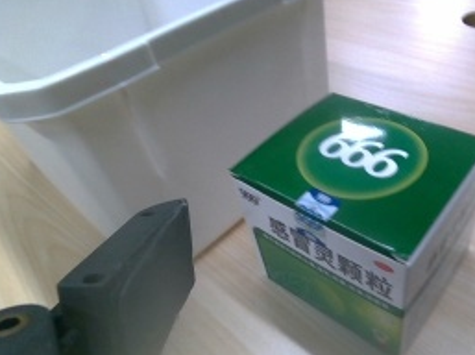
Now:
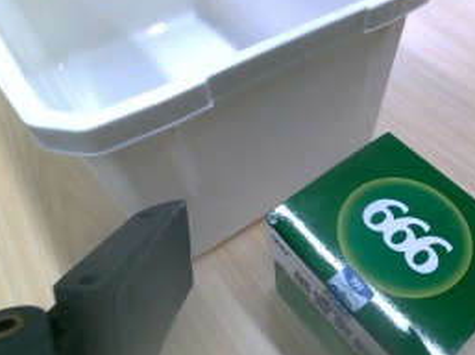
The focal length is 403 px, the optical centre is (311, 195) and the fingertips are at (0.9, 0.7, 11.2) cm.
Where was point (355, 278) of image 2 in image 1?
[321, 194]
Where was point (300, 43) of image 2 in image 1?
[226, 12]
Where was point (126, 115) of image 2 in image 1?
[77, 73]
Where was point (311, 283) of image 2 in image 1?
[284, 219]
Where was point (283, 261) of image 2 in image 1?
[257, 217]
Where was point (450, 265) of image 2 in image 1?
[408, 167]
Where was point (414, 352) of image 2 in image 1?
[391, 233]
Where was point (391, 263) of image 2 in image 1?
[353, 176]
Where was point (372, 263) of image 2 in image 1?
[335, 181]
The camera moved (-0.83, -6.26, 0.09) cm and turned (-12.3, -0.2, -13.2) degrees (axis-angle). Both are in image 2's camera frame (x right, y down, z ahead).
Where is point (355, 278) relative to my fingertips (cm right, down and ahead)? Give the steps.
Same point in image 1: (321, 194)
Lens distortion: small
Corrected for the turn = (321, 194) rotated by (12.3, 0.2, 13.2) degrees = (333, 109)
Parallax in y = 109 - 278 = -169 px
Pixels from centre = 109 - 195 = -86 px
Depth = (focal length × move down - pixels from centre × move ahead) / parallax = (403 × (-6.26) - (-86) × 0.09) / (-169) = (-2522.78 - (-7.74)) / (-169) = -2515.04 / (-169) = 14.9 cm
Right of the camera = (x - centre x) × depth / focal length = (355 - 311) × 14.9 / 403 = 1.6 cm
Down from the camera = (y - centre y) × depth / focal length = (278 - 195) × 14.9 / 403 = 3.1 cm
From the fingertips = (right, down, depth) - fingertips = (1.6, 3.1, 14.9) - (0.9, 0.7, 11.2) = (0.7, 2.4, 3.7) cm
Would closing now pinch that exact spot? no
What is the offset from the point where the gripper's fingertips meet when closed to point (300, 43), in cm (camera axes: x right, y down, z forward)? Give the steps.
Same point in image 1: (226, 12)
Lens distortion: small
Corrected for the turn = (226, 12) rotated by (12.3, 0.2, 13.2) degrees = (277, -122)
Parallax in y = -122 - 43 = -165 px
Pixels from centre = -122 - 195 = -317 px
Depth = (focal length × move down - pixels from centre × move ahead) / parallax = (403 × (-6.26) - (-317) × 0.09) / (-165) = (-2522.78 - (-28.53)) / (-165) = -2494.25 / (-165) = 15.1 cm
Right of the camera = (x - centre x) × depth / focal length = (300 - 311) × 15.1 / 403 = -0.4 cm
Down from the camera = (y - centre y) × depth / focal length = (43 - 195) × 15.1 / 403 = -5.7 cm
From the fingertips = (right, down, depth) - fingertips = (-0.4, -5.7, 15.1) - (0.9, 0.7, 11.2) = (-1.3, -6.4, 3.9) cm
Would closing now pinch that exact spot? no
